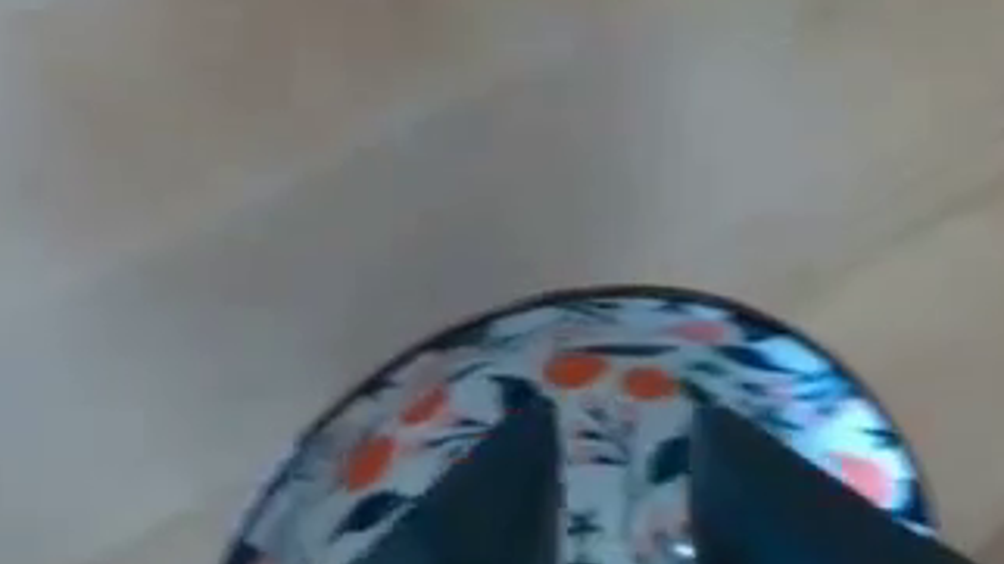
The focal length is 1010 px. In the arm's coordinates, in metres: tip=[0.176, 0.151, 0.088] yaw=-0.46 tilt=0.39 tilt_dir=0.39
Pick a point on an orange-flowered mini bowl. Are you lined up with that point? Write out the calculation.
Orange-flowered mini bowl: at (622, 350)
Going straight down, the gripper lands at: (533, 385)
Gap right in the picture ≈ 0.014 m
Gap up in the picture ≈ 0.005 m
Picture right, in the arm's axes = (cos(yaw), sin(yaw)) = (cos(-0.46), sin(-0.46)) = (0.896, -0.444)
Picture up, in the arm's axes = (-sin(yaw), cos(yaw)) = (0.444, 0.896)
Move = gap right * picture right + gap up * picture up = 0.014 * (0.896, -0.444) + 0.005 * (0.444, 0.896) = (0.015, -0.002) m
Goal = tip + move = (0.176, 0.151) + (0.015, -0.002) = (0.191, 0.149) m
Distance to move = sqrt(0.015^2 + (-0.002)^2) = 0.015 m
Lined up (within 0.02 m)? 0.015 < 0.02, so yes
